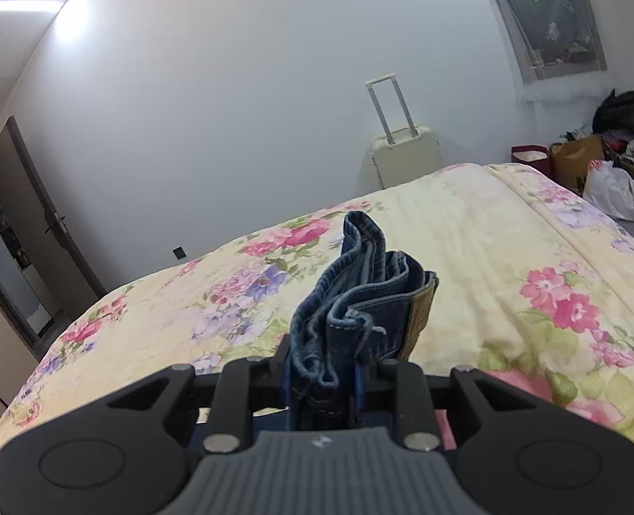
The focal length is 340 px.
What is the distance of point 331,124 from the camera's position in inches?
73.12

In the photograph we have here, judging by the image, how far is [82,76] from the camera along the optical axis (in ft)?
5.89

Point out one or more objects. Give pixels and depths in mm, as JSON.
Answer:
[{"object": "bed", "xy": [486, 212], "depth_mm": 600}]

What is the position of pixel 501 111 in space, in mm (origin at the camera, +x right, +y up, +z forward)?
(1124, 900, 1724)

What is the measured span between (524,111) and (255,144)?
171.0 cm

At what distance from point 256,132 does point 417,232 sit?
1.55 metres

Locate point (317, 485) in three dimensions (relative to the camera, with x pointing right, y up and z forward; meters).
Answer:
(0.000, -0.036, 0.045)

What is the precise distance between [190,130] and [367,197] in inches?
59.60

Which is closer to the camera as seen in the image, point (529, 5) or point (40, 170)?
point (529, 5)

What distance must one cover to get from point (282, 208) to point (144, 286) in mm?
1180

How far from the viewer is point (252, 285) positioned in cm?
75.3

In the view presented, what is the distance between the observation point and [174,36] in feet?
5.46

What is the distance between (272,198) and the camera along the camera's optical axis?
6.913ft

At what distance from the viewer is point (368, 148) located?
190.0 centimetres

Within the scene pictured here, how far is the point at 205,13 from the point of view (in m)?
1.59

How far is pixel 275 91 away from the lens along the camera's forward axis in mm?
1793

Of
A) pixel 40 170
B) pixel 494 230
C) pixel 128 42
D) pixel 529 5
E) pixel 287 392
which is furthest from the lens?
pixel 40 170

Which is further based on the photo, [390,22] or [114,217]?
[114,217]
